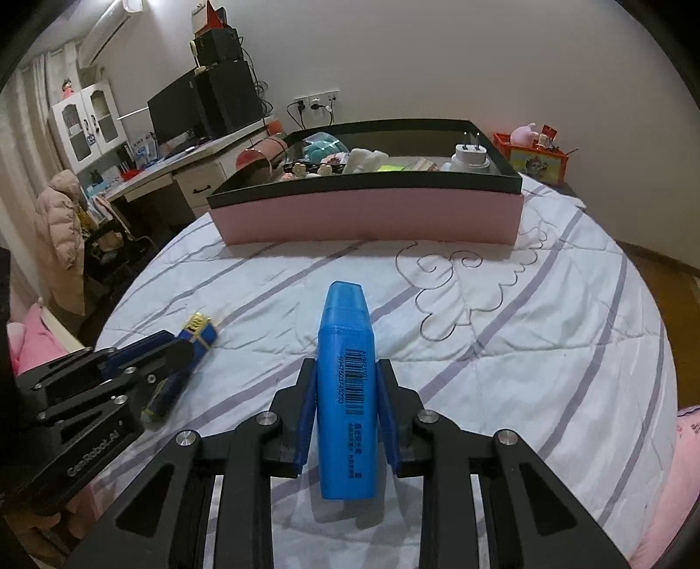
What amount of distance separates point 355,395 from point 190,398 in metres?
0.11

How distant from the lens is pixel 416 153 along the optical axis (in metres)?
0.34

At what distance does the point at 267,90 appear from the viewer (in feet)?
3.42

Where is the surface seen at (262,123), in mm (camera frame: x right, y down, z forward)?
(-397, -860, 1068)

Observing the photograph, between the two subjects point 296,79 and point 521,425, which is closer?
point 521,425

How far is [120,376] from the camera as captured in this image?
0.10m

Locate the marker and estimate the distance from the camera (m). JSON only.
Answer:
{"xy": [348, 385], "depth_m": 0.104}

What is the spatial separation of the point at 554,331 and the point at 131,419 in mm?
219

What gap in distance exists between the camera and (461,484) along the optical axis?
50 mm

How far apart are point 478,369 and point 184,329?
17.9cm

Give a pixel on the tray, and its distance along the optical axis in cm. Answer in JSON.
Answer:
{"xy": [363, 215], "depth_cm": 20.1}

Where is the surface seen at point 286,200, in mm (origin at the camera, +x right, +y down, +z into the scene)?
(-47, -81, 207)

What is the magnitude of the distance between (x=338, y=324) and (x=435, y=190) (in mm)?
123

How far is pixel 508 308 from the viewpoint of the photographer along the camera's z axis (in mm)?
143

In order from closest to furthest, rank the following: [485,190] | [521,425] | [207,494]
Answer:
[207,494]
[521,425]
[485,190]

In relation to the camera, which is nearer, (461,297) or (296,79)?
(461,297)

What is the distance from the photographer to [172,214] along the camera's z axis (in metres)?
1.92

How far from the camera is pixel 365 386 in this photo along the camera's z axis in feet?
0.35

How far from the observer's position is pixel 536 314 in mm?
135

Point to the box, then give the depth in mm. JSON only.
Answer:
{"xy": [199, 333], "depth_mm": 158}
